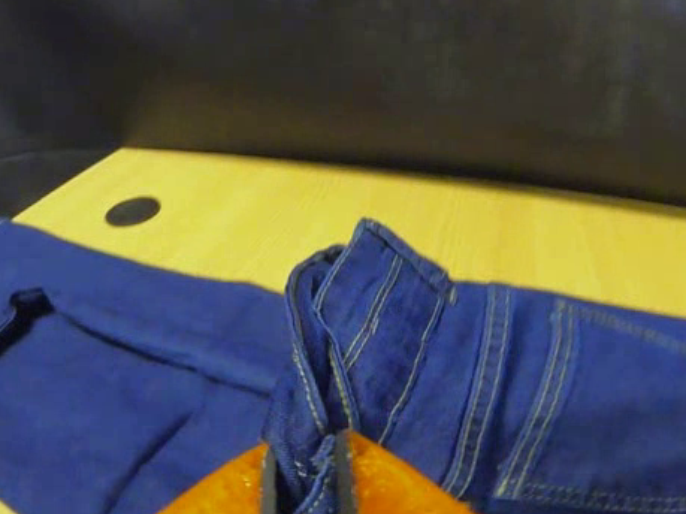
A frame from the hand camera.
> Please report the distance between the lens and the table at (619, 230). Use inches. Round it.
Roughly 14 in.
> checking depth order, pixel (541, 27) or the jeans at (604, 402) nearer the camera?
The jeans at (604, 402) is closer.
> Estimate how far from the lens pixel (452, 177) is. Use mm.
Approximately 433 mm.
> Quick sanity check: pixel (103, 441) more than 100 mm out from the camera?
yes
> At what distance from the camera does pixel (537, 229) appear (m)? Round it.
I'd say 0.36 m.
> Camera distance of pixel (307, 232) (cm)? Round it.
It's roughly 37 cm from the lens.
